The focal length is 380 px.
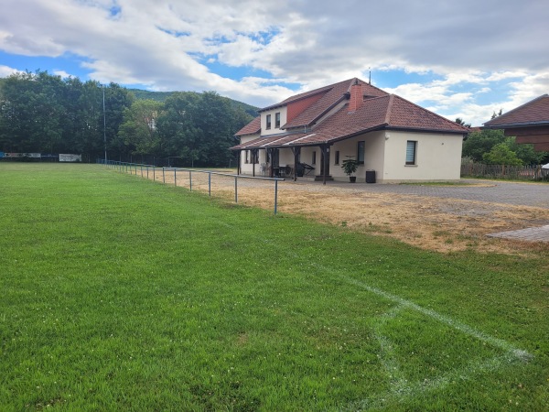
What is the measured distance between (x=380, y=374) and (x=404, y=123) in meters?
22.9

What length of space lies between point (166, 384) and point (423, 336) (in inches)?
91.6

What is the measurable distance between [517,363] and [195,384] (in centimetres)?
262

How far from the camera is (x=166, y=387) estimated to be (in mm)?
2771

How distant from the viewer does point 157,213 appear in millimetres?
10695

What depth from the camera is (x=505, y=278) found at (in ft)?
17.3

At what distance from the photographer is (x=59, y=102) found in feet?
225

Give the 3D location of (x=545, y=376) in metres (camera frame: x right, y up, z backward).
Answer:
(2.10, -1.32, -2.95)

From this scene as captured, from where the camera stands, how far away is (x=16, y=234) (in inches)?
301

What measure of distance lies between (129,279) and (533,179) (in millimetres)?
32542

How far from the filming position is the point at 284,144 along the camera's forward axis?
85.1 feet

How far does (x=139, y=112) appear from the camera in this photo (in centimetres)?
6638

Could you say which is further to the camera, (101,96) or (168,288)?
(101,96)

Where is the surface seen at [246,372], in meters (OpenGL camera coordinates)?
(-0.22, -1.29, -2.97)

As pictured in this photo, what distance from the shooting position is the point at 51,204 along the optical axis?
12.2 m

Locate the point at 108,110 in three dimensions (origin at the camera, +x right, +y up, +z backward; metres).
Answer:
(-30.67, 17.66, -70.50)

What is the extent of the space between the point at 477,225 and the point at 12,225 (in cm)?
1077

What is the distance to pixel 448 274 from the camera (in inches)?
217

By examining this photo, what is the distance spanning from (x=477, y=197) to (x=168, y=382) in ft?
52.3

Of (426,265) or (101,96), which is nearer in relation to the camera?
(426,265)

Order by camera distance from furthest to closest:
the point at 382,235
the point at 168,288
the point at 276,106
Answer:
the point at 276,106
the point at 382,235
the point at 168,288

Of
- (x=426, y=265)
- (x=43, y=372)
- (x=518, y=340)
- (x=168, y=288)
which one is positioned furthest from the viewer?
(x=426, y=265)

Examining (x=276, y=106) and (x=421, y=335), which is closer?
(x=421, y=335)
